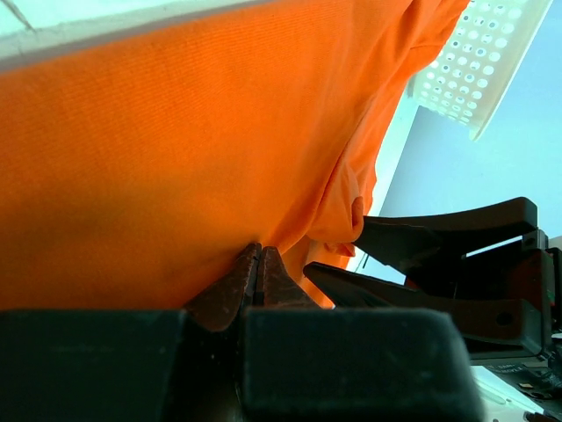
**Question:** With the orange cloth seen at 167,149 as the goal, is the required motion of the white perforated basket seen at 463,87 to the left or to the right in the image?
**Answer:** left

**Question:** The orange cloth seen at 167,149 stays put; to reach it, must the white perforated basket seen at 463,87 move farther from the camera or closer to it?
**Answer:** closer

